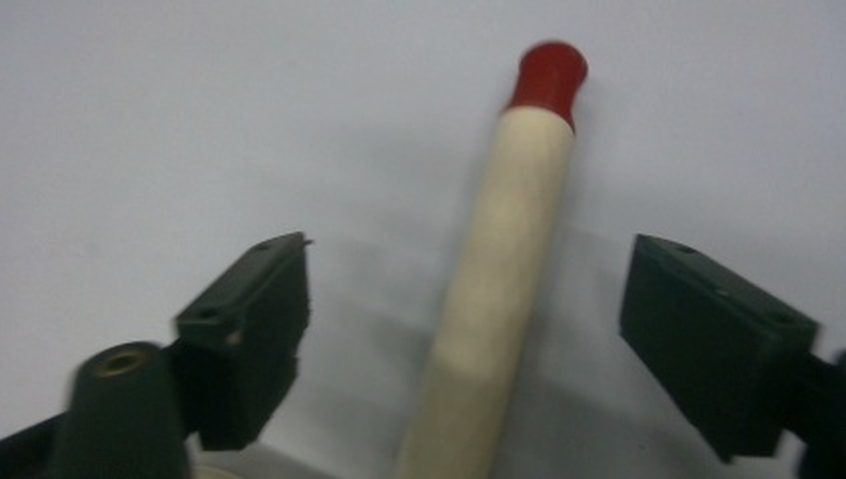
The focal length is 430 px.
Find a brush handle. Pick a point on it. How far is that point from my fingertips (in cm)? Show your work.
Where the fingertips would meet: pixel (456, 272), depth ≈ 11.2 cm
Brush handle: pixel (455, 424), depth ≈ 9.9 cm
Ahead = object depth - fingertip depth = 9.9 - 11.2 = -1.3 cm
Right of the fingertips ≈ -0.1 cm
Down from the fingertips ≈ 3.4 cm
Total distance = sqrt(ahead^2 + right^2 + down^2) = sqrt((-1.3)^2 + (-0.1)^2 + 3.4^2) = 3.6 cm
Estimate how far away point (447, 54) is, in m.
0.162
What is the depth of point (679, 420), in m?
0.105
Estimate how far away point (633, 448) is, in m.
0.104
